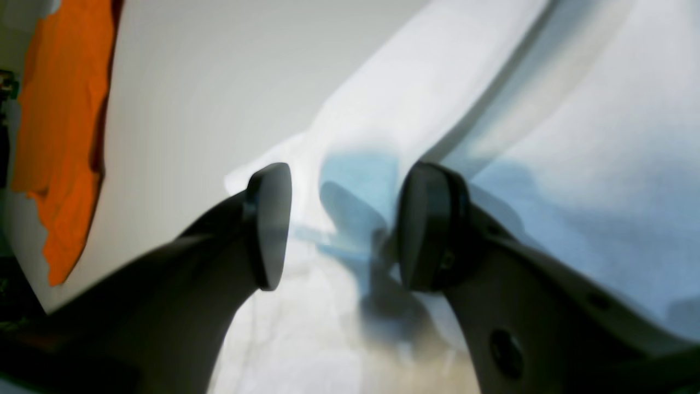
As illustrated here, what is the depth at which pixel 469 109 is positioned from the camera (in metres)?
0.122

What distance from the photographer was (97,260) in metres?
0.310

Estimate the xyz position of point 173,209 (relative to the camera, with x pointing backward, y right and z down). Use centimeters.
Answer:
(-23.9, -14.7, 0.8)

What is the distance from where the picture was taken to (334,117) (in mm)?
157

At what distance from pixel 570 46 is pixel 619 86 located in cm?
2.2

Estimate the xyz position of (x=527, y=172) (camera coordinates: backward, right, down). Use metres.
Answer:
(-0.111, 0.064, -0.011)

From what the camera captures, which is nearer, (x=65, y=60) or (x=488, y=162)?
(x=488, y=162)

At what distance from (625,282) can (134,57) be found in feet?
1.194

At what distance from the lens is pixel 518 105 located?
0.113 meters

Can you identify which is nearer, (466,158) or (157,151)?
(466,158)

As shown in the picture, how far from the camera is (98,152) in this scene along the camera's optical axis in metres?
0.310

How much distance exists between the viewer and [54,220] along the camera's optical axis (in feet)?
1.185

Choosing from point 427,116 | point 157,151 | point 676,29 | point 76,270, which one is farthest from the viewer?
point 76,270

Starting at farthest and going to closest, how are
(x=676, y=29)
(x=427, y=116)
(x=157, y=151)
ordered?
(x=157, y=151)
(x=427, y=116)
(x=676, y=29)

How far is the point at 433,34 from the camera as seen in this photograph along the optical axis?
0.426 feet

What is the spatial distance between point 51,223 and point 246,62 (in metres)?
0.377

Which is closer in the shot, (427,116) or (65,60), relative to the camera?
(427,116)

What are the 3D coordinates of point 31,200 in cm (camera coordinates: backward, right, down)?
(-42.3, -47.1, 0.0)

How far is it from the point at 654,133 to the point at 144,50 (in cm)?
34.0

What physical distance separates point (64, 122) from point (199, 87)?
0.265m

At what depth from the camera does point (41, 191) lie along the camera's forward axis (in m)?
0.392

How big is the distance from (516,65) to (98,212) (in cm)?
39.4

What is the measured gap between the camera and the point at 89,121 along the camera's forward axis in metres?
0.310
